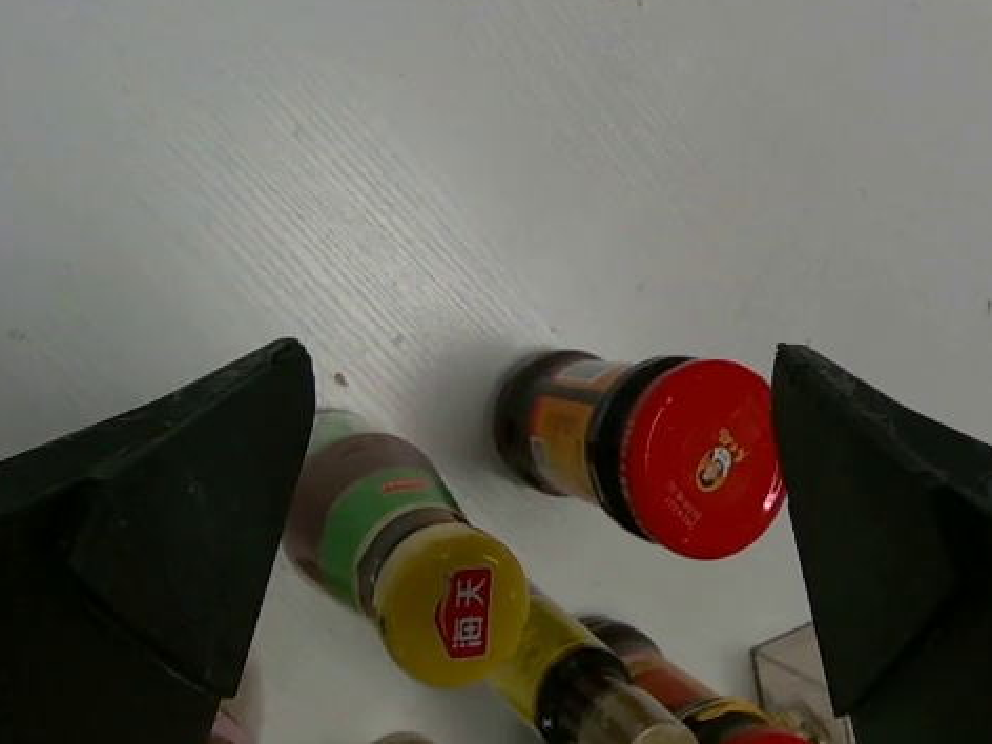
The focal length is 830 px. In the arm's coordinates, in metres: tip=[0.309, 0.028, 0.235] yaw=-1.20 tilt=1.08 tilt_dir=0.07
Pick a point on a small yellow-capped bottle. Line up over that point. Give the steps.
Small yellow-capped bottle: at (381, 532)
Spot straight below the gripper: (305, 360)
Gap right in the picture ≈ -0.011 m (as if seen from straight overhead; perspective puts the point's pixel right of the landing spot)
Gap up in the picture ≈ -0.041 m
Picture right, in the arm's axes = (cos(yaw), sin(yaw)) = (cos(-1.20), sin(-1.20)) = (0.362, -0.932)
Picture up, in the arm's axes = (-sin(yaw), cos(yaw)) = (0.932, 0.362)
Move = gap right × picture right + gap up × picture up = -0.011 × (0.362, -0.932) + (-0.041) × (0.932, 0.362) = (-0.042, -0.005) m
Goal = tip + move = (0.309, 0.028) + (-0.042, -0.005) = (0.267, 0.023) m
Distance to move = √((-0.042)² + (-0.005)²) = 0.042 m
Lined up before the move (within 0.02 m)? 0.042 ≥ 0.02, so no
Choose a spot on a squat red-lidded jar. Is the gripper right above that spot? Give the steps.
Squat red-lidded jar: at (665, 442)
Spot straight below the gripper: (305, 360)
Gap right in the picture ≈ 0.086 m
Gap up in the picture ≈ -0.026 m
Picture right, in the arm's axes = (cos(yaw), sin(yaw)) = (cos(-1.20), sin(-1.20)) = (0.362, -0.932)
Picture up, in the arm's axes = (-sin(yaw), cos(yaw)) = (0.932, 0.362)
Move = gap right × picture right + gap up × picture up = 0.086 × (0.362, -0.932) + (-0.026) × (0.932, 0.362) = (0.007, -0.090) m
Goal = tip + move = (0.309, 0.028) + (0.007, -0.090) = (0.316, -0.062) m
Distance to move = √(0.007² + (-0.090)²) = 0.090 m
Lined up (within 0.02 m)? 0.090 ≥ 0.02, so no
